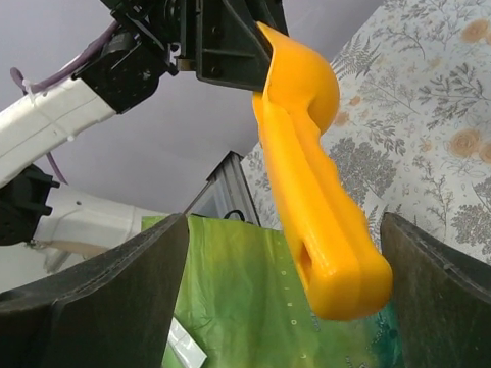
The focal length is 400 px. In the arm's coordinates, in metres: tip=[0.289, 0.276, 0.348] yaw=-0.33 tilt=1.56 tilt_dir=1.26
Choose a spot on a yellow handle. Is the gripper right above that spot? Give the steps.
Yellow handle: at (345, 274)
Where the gripper would land: (284, 221)
Error right in the picture ≈ 0.031 m
Error up in the picture ≈ -0.033 m
Picture right, in the arm's axes = (cos(yaw), sin(yaw)) = (cos(-0.33), sin(-0.33)) = (0.946, -0.324)
Picture up, in the arm's axes = (-sin(yaw), cos(yaw)) = (0.324, 0.946)
Move = error right * picture right + error up * picture up = 0.031 * (0.946, -0.324) + (-0.033) * (0.324, 0.946) = (0.019, -0.041) m
New position = tip + move = (0.289, 0.276) + (0.019, -0.041) = (0.308, 0.235) m
Length of the move = sqrt(0.019^2 + (-0.041)^2) = 0.045 m
Lined up (within 0.02 m)? 0.045 >= 0.02, so no
